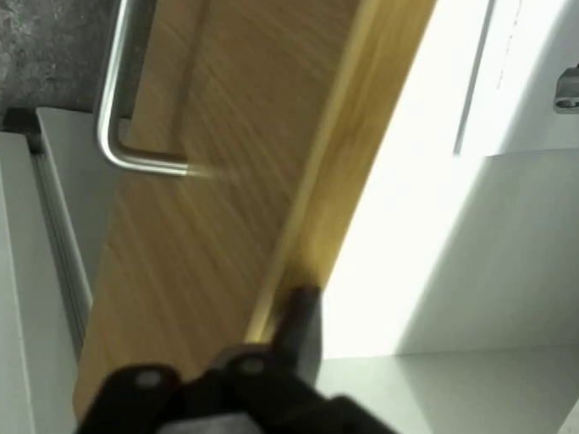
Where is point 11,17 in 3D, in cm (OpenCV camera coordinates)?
(-37.2, -26.8, 87.0)

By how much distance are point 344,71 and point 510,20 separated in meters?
0.186

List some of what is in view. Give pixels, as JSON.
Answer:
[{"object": "metal handle", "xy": [122, 26]}]

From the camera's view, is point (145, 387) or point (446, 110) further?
point (446, 110)

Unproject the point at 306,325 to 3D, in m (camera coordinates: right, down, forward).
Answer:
(0.004, 0.024, 0.136)

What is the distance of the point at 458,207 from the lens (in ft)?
1.130

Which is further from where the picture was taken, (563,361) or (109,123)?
(563,361)

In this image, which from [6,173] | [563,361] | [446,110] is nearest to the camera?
[446,110]

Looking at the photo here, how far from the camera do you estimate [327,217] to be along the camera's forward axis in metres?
0.155

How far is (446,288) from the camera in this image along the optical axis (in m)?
0.378

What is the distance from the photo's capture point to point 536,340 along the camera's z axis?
434 mm

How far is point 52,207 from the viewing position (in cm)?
70.1

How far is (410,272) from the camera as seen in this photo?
35.9 cm

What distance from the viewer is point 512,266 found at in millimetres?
388

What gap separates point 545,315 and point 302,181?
1.091ft

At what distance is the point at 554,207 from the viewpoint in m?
0.370

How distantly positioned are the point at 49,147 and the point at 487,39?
2.132ft

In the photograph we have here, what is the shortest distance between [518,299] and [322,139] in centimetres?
30.6
